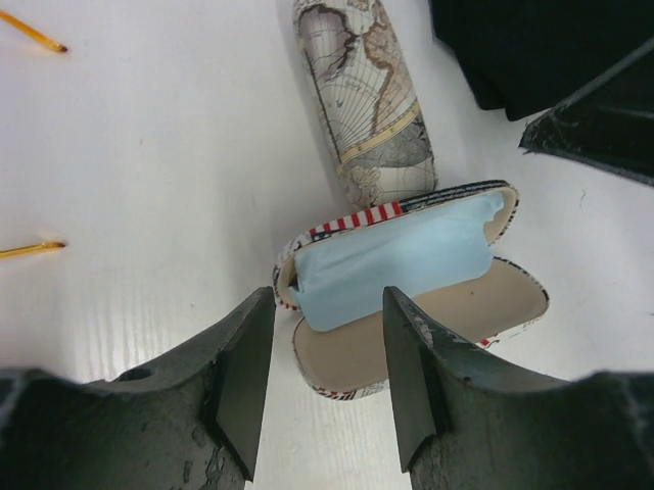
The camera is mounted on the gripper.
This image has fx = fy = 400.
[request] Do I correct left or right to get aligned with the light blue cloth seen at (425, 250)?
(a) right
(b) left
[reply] a
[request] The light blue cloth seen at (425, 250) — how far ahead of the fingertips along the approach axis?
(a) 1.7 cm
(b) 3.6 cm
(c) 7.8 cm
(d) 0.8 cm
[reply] c
